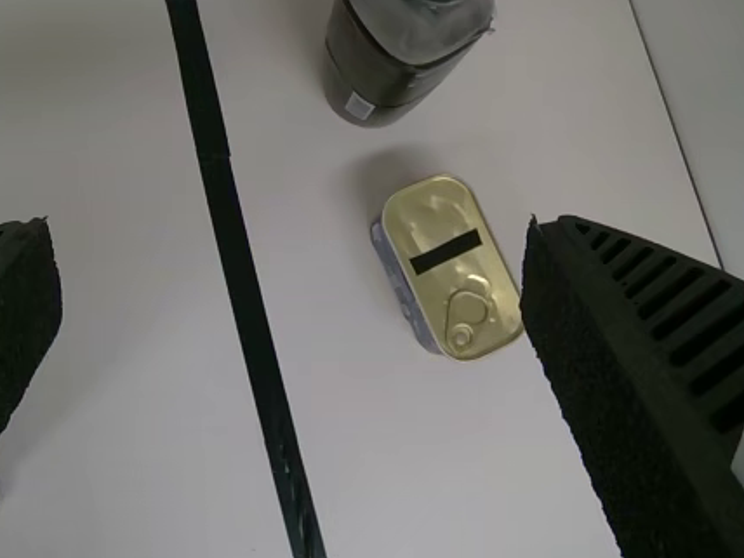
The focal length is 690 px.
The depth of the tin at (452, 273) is 14.8 inches.
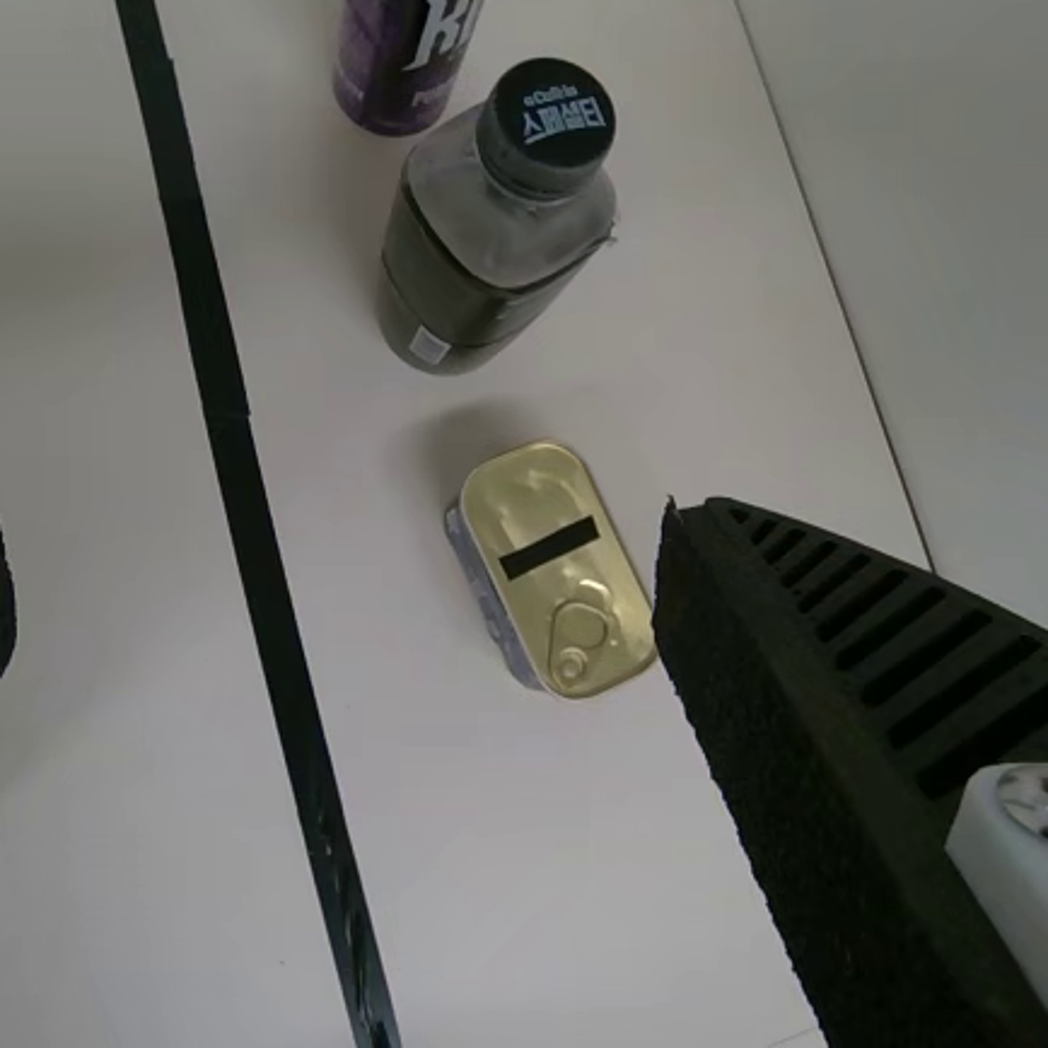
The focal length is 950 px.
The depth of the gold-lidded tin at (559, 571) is 14.9 inches.
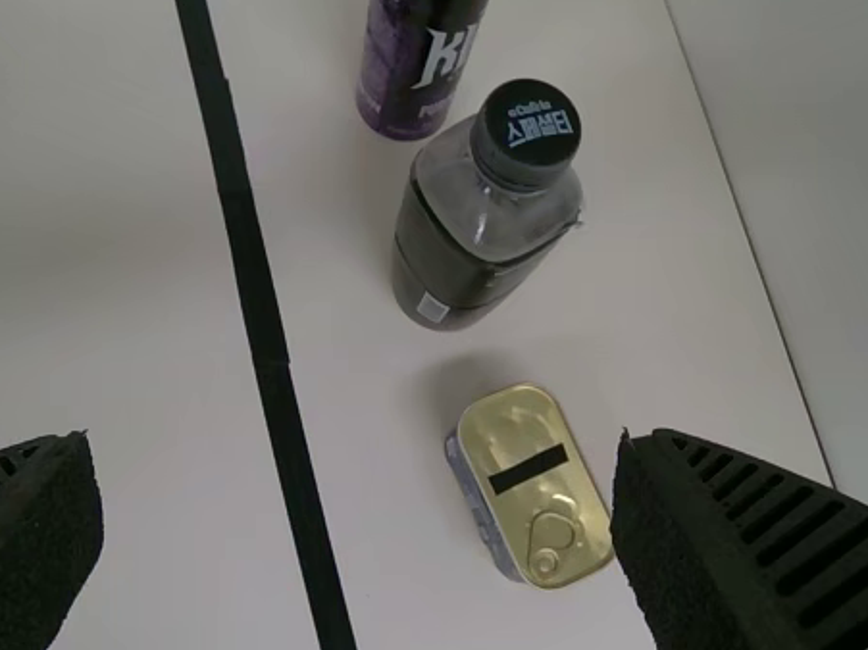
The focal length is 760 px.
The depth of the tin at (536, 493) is 14.8 inches.
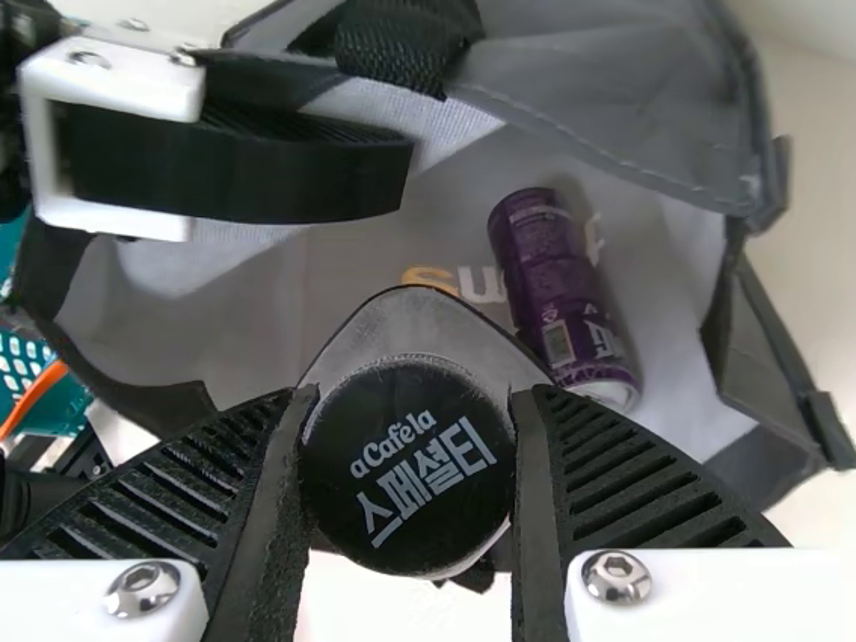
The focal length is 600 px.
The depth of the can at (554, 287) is 12.8 inches.
